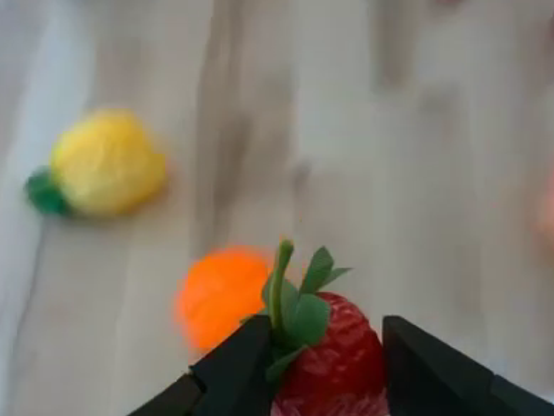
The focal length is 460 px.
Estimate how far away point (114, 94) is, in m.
0.28
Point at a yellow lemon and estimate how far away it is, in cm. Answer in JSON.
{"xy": [106, 163], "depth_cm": 22.0}
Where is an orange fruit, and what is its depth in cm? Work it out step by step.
Pixel: (222, 292)
Edges: (179, 325), (265, 255)
Size in the image = sqrt((265 - 179)**2 + (325 - 255)**2) = 111 px
Physical size ~ 4.9 cm
Distance from the camera = focal length * physical size / size in the image = 460 * 4.9 / 111 = 20.3 cm
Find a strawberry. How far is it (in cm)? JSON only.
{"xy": [325, 368], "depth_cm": 9.7}
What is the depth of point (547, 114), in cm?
23.5
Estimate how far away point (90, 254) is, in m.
0.25
